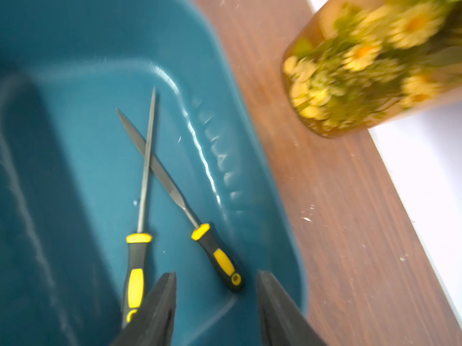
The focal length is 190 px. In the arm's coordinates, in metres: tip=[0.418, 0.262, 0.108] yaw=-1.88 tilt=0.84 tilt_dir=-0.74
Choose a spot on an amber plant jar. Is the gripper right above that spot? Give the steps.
Amber plant jar: pixel (378, 60)
Where the gripper would land: (172, 263)
Gap right in the picture: about 0.147 m
Gap up in the picture: about 0.161 m
Picture right, in the arm's axes = (cos(yaw), sin(yaw)) = (cos(-1.88), sin(-1.88)) = (-0.304, -0.953)
Picture up, in the arm's axes = (-sin(yaw), cos(yaw)) = (0.953, -0.304)
Move = gap right * picture right + gap up * picture up = 0.147 * (-0.304, -0.953) + 0.161 * (0.953, -0.304) = (0.109, -0.189) m
Target = tip + move = (0.418, 0.262) + (0.109, -0.189) = (0.527, 0.073) m
Length of the move = sqrt(0.109^2 + (-0.189)^2) = 0.218 m
Lined up (within 0.02 m)? 0.218 >= 0.02, so no
